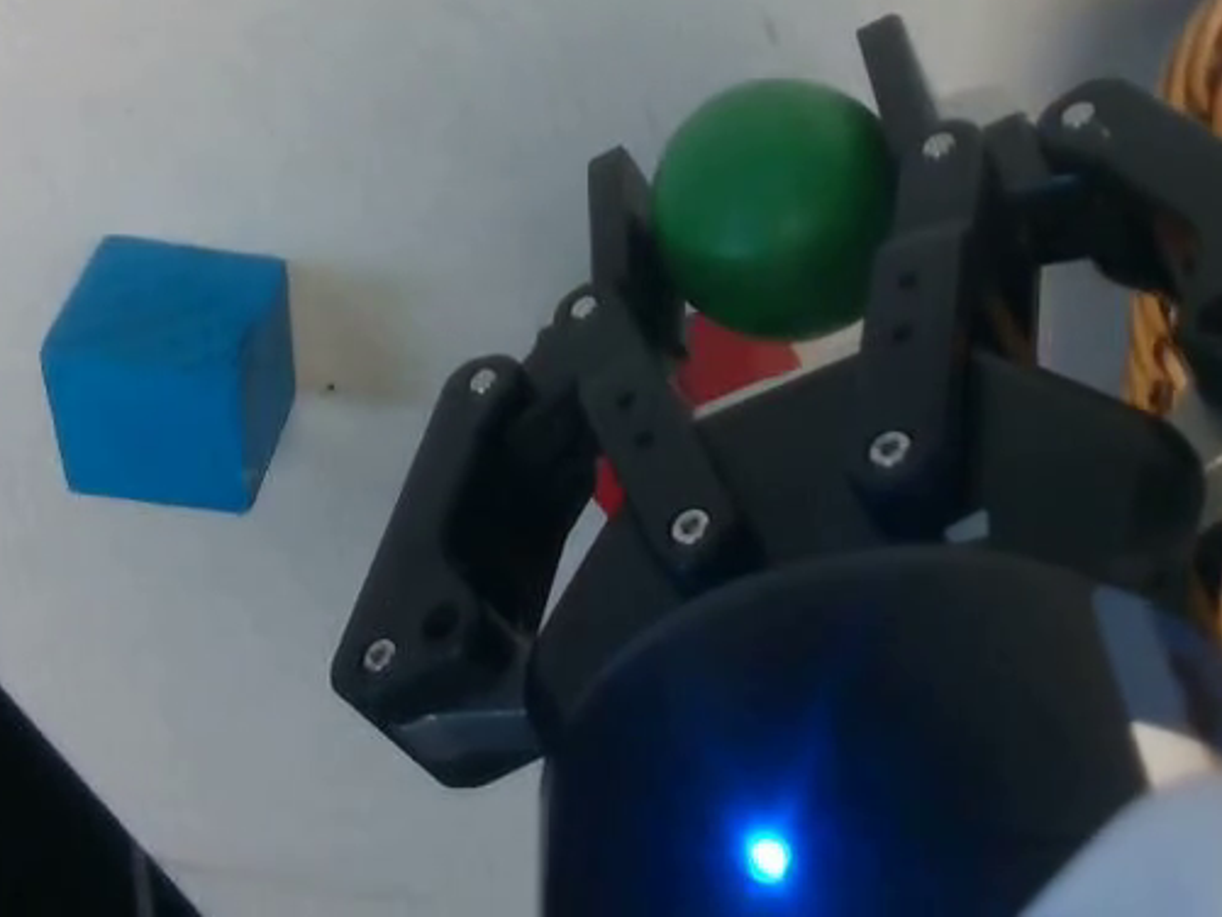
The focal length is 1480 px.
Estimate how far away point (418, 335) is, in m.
0.411
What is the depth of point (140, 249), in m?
0.395
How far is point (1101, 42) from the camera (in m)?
0.332
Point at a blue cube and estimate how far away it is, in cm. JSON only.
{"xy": [167, 357], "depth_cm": 36.6}
